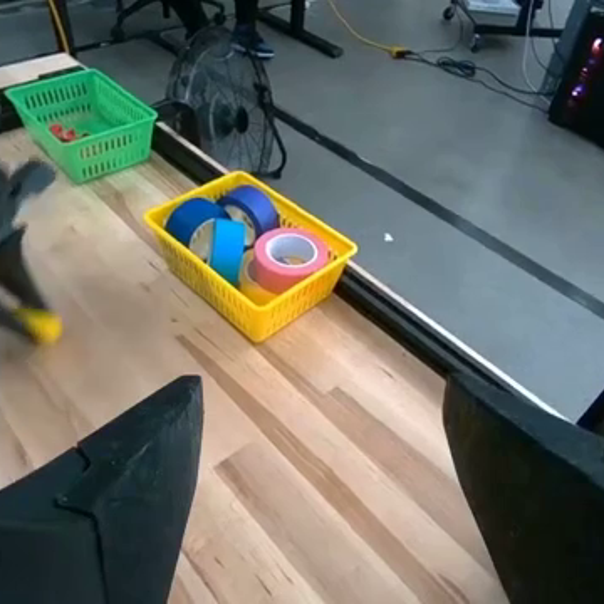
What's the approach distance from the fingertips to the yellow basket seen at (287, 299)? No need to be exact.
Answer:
Projected onto the approach axis, the distance from the fingertips to the yellow basket seen at (287, 299) comes to 29 cm.
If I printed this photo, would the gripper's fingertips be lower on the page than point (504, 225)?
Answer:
Yep.
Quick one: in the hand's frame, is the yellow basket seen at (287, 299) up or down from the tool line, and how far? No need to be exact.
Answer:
The up/down offset of the yellow basket seen at (287, 299) from the tool axis, in the gripper frame, is 9 cm down.
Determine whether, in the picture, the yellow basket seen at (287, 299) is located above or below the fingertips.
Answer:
The yellow basket seen at (287, 299) appears above the fingertips in the picture.
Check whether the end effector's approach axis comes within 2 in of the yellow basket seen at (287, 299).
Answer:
Nope.
